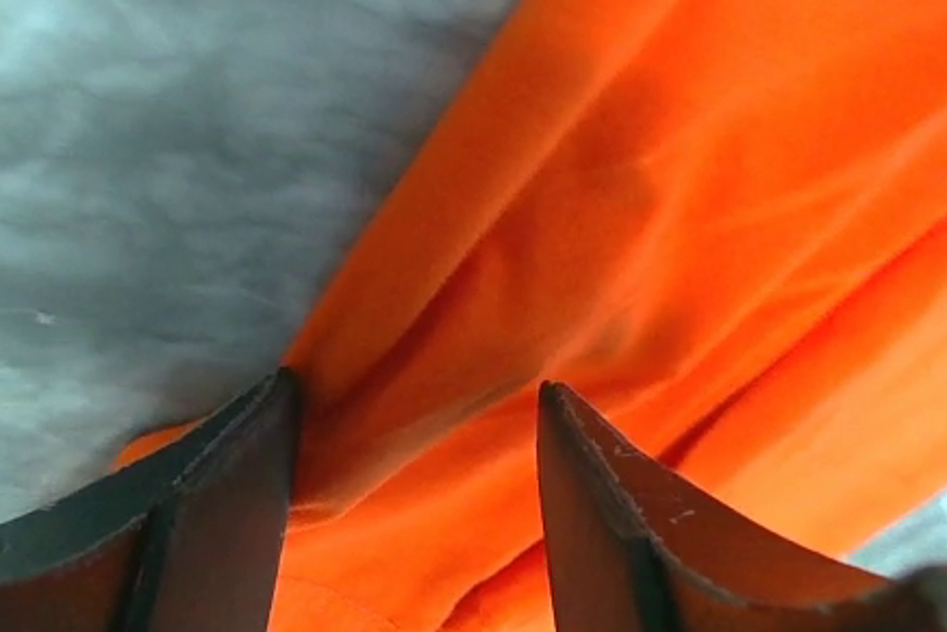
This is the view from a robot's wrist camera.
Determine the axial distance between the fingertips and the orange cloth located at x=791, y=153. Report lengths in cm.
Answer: Still 2.7 cm.
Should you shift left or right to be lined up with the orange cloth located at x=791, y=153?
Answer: Right for the orange cloth located at x=791, y=153.
